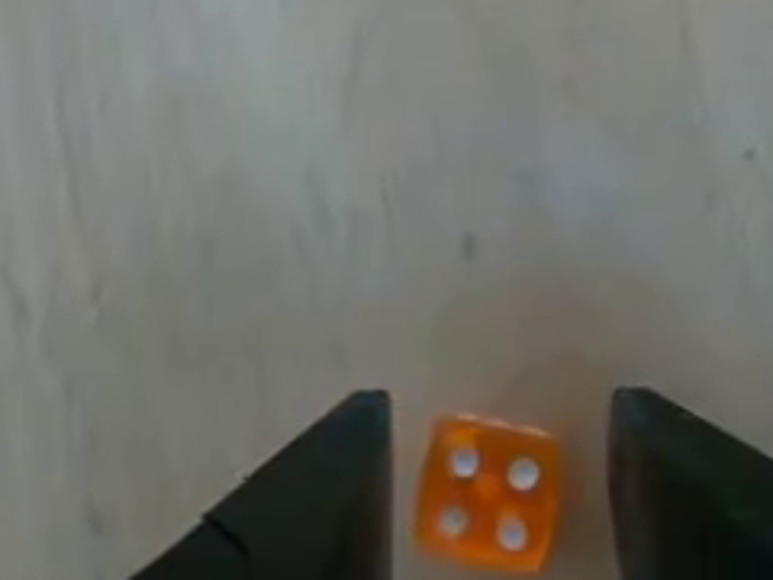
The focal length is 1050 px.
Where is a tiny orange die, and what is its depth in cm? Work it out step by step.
Location: (491, 497)
Endpoints: (479, 568), (500, 422)
Span in pixels = sqrt((500 - 479)^2 + (568 - 422)^2) = 148 px
Real span: about 1.6 cm
Depth = focal length * real span / span in pixels = 1050 * 1.6 / 148 = 11.4 cm
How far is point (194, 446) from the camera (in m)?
0.118
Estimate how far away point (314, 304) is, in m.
0.119
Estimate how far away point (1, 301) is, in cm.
12.2
